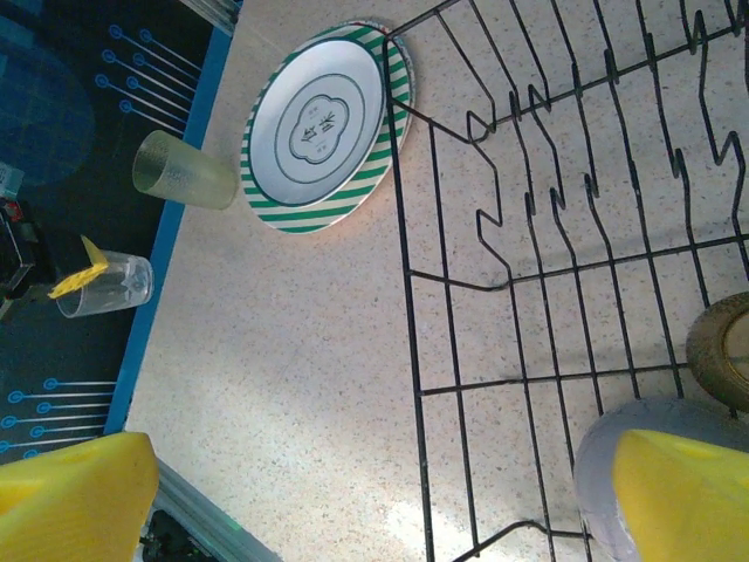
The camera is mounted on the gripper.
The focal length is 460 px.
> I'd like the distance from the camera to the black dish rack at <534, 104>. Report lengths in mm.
409 mm
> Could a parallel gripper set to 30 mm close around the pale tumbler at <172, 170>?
No
